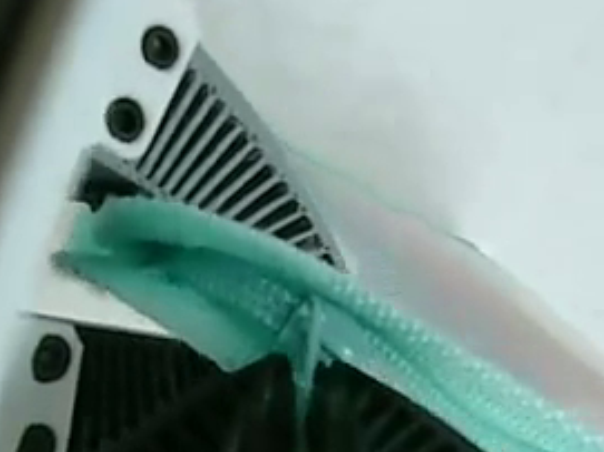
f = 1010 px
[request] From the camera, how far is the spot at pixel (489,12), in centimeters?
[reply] The camera is 34.3 cm from the spot at pixel (489,12).
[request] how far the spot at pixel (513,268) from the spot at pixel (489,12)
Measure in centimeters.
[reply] That's roughly 8.7 cm.
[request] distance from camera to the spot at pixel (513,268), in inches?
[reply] 13.2 in or so.
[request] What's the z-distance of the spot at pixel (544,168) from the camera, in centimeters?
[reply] Roughly 34.5 cm from the viewpoint.
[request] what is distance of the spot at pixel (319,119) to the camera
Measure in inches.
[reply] Depth: 12.3 in.
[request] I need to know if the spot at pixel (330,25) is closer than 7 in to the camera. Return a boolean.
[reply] False
